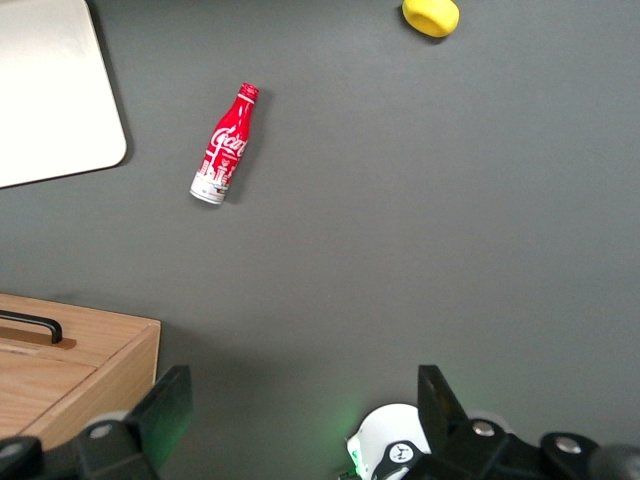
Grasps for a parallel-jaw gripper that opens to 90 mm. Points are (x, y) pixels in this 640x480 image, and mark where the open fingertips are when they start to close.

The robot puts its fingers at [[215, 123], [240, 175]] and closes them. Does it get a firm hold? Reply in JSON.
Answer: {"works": true}

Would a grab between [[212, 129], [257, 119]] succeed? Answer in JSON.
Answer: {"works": true}

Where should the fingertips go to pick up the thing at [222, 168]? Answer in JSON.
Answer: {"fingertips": [[209, 134], [250, 153]]}

